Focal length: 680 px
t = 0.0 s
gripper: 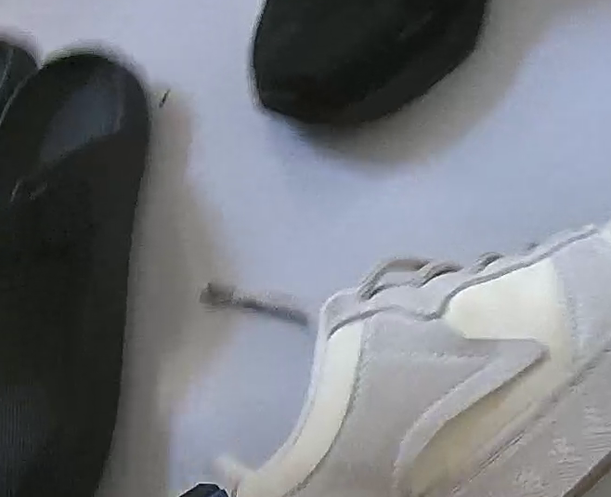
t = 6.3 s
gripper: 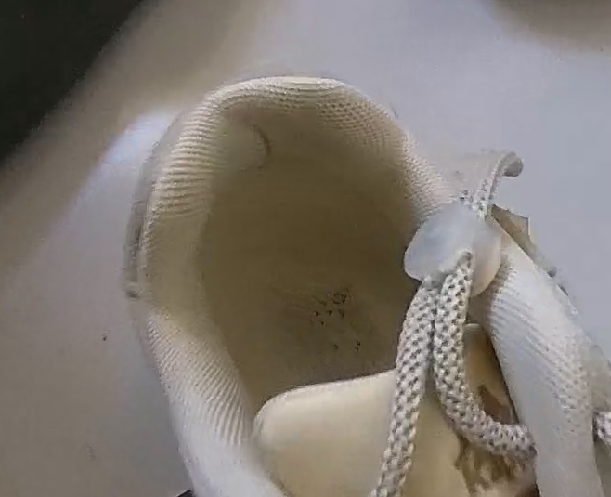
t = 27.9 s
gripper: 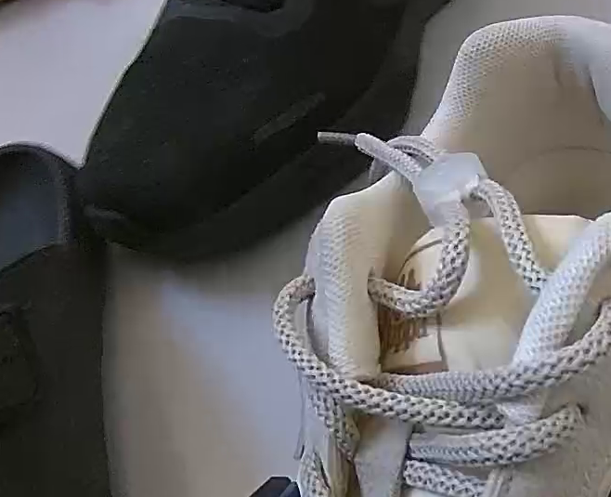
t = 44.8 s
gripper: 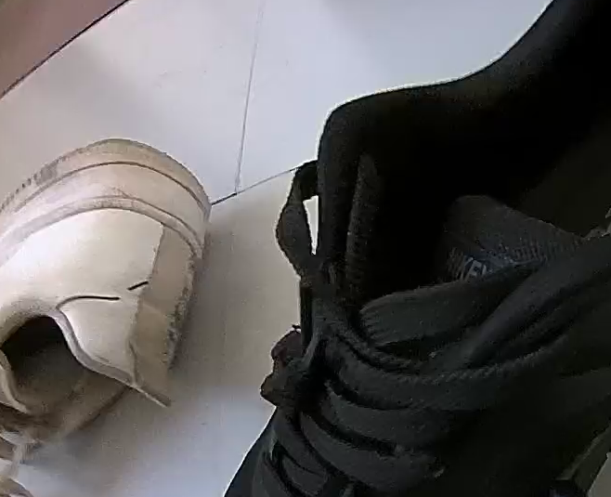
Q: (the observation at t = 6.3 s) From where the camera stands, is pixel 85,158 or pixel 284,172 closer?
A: pixel 284,172
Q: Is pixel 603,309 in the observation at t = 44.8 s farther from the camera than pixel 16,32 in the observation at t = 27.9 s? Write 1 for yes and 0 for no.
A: 0
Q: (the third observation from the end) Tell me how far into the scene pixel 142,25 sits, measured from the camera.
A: 25.3cm
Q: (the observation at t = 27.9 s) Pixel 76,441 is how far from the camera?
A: 20.7cm
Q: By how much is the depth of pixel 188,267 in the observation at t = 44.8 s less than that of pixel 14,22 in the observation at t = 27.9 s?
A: 14.0cm
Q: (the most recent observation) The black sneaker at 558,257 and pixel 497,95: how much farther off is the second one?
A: 5.5cm
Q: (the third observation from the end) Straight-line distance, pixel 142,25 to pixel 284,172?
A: 15.2cm
